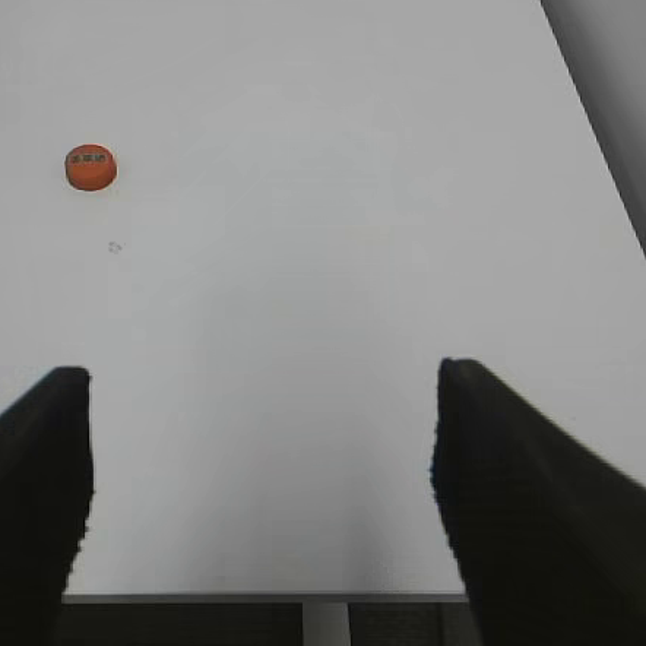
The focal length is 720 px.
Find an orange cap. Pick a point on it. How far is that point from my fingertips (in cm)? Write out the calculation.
Where the fingertips would meet: pixel (268, 420), depth ≈ 12.1 cm
Orange cap: pixel (91, 164), depth ≈ 42.0 cm
Ahead = object depth - fingertip depth = 42.0 - 12.1 = 29.9 cm
Right of the fingertips ≈ -10.6 cm
Down from the fingertips ≈ -8.7 cm
Distance = √(ahead² + right² + down²) = √(29.9² + (-10.6)² + (-8.7)²) = 32.9 cm
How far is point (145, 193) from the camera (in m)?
0.422
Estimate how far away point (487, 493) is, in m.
0.098
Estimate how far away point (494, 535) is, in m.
0.096
